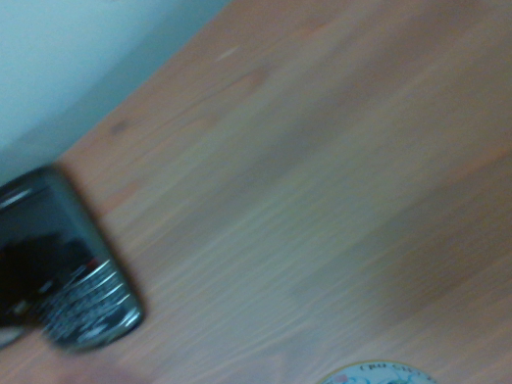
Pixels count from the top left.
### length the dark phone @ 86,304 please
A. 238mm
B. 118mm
B

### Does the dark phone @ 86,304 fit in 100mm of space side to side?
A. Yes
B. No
A

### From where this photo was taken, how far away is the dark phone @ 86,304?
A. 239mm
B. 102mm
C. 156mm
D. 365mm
D

